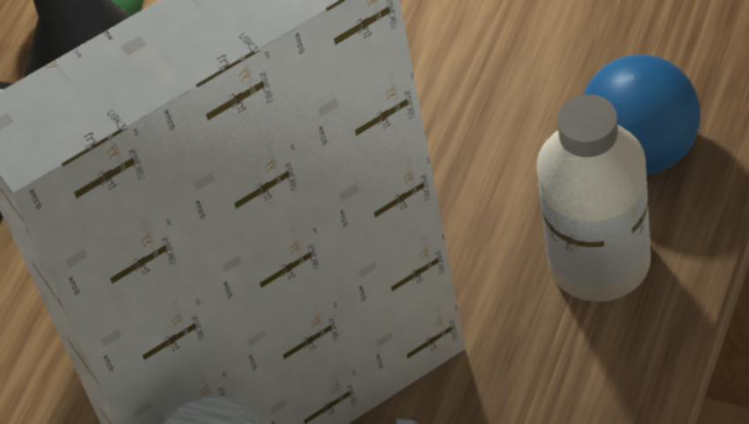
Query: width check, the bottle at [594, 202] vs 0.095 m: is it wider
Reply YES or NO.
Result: NO.
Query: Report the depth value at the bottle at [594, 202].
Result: 1.103 m.
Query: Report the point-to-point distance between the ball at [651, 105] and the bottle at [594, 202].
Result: 0.093 m.
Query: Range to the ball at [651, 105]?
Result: 1.169 m.
